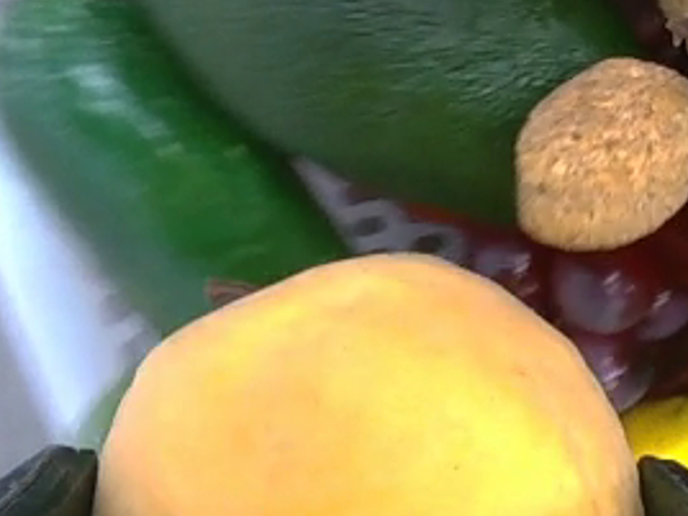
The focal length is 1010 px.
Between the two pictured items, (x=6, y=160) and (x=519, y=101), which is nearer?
(x=519, y=101)

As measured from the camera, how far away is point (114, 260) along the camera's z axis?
19.2 centimetres

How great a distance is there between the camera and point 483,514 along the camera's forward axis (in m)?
0.114

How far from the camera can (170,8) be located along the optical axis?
15.7cm

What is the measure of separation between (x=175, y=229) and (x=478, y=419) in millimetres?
82

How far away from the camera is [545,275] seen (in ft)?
0.646

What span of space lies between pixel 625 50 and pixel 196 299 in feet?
0.296

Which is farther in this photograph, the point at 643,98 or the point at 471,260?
the point at 471,260

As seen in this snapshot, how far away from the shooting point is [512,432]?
11.8cm

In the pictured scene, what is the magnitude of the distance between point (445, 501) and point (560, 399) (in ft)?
0.071

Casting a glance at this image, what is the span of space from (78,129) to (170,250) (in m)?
0.026

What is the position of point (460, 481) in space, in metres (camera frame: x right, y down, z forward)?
(0.014, 0.026, 0.115)

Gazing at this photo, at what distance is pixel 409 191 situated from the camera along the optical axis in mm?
159

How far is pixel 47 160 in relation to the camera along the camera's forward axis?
18.2 centimetres

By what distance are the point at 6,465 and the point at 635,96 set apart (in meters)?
0.274

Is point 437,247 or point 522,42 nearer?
point 522,42

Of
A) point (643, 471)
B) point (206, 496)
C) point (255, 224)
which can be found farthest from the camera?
point (255, 224)

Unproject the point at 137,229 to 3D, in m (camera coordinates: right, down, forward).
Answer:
(-0.037, -0.005, 0.183)

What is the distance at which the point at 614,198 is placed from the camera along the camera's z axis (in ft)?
0.401

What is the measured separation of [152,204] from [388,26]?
0.059 meters

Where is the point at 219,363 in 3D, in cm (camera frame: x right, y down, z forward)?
(-1.5, 1.3, 12.5)

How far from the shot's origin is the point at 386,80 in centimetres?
14.6

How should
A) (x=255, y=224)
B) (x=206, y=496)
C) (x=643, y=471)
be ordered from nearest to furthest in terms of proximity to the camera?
(x=206, y=496)
(x=643, y=471)
(x=255, y=224)
